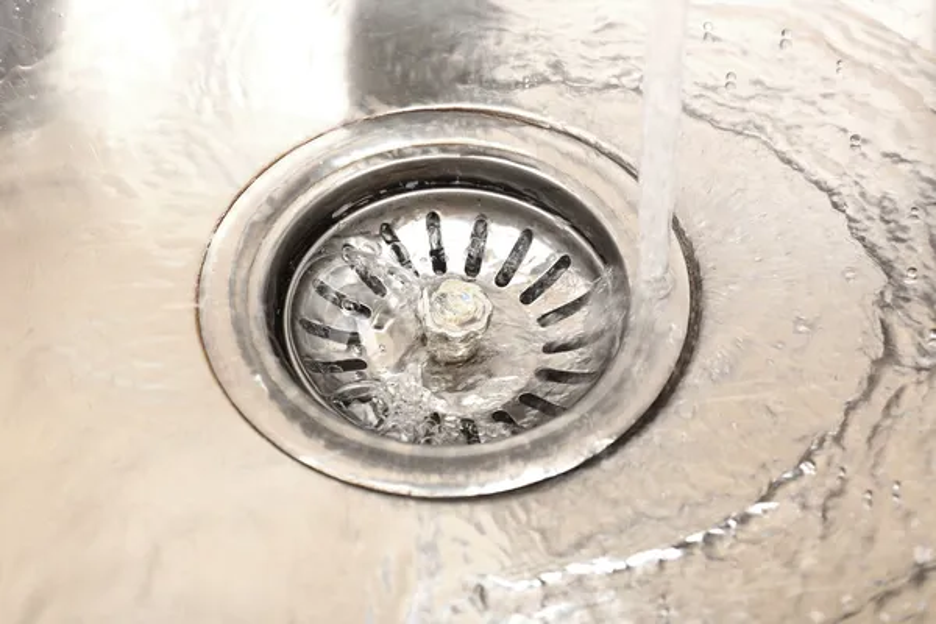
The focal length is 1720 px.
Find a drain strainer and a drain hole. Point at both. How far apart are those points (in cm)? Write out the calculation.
Drain strainer: pixel (439, 304), depth ≈ 39.3 cm
Drain hole: pixel (565, 376), depth ≈ 39.7 cm
Gap across the image ≈ 3.3 cm
Depth gap = 39.7 - 39.3 = 0.4 cm
Distance = sqrt(gap across the image^2 + depth gap^2) = sqrt(3.3^2 + 0.4^2) = 3.3 cm
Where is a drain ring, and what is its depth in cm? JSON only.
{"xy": [381, 178], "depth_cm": 40.7}
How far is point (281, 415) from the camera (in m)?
0.361
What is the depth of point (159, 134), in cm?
41.0
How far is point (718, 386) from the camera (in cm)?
36.6
